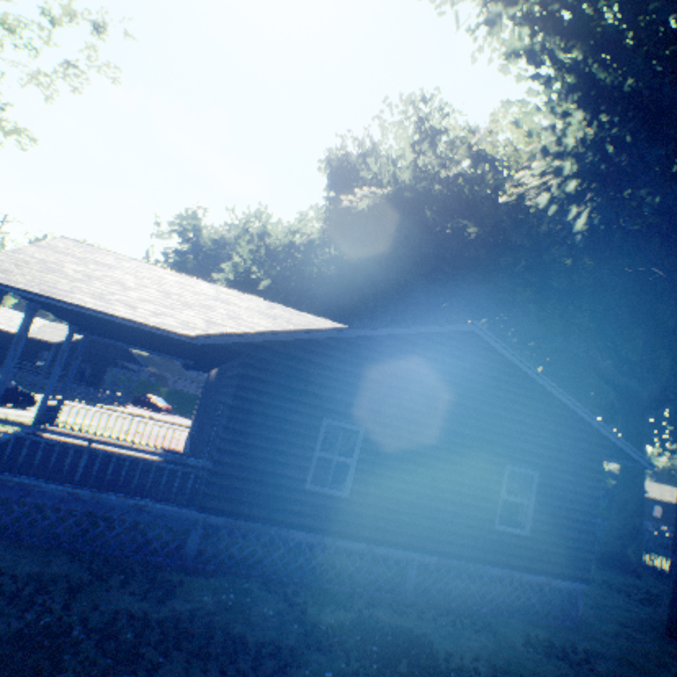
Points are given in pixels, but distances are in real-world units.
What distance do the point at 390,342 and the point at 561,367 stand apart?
1955cm

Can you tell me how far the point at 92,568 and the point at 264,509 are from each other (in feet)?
10.8

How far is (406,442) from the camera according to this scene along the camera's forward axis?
1277 cm

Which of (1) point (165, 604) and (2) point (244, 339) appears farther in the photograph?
(2) point (244, 339)

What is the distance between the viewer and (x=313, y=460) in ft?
39.8

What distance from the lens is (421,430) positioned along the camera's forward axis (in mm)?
12904

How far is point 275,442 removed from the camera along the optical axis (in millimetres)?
11941

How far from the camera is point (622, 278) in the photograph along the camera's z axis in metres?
20.8

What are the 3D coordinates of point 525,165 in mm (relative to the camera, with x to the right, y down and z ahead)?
(6380, -5873, 16952)

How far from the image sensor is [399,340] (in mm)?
12947

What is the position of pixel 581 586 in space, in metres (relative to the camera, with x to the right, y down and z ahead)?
(6.35, 6.41, 13.65)

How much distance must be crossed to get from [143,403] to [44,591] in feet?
183

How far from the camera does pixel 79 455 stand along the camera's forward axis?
50.1 feet

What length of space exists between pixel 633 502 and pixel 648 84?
21496mm

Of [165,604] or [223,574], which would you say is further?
[223,574]

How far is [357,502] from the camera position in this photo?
12327mm

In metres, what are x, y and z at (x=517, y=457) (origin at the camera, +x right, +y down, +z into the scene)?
(4.70, 3.07, 13.58)

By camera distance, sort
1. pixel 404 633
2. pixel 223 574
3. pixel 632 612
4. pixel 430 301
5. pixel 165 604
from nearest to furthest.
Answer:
pixel 165 604
pixel 404 633
pixel 223 574
pixel 632 612
pixel 430 301

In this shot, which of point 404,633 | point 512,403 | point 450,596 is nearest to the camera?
point 404,633

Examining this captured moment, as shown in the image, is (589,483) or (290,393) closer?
(290,393)

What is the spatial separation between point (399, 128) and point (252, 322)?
18.1 metres

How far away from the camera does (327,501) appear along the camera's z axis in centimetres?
1215

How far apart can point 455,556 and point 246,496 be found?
530 centimetres
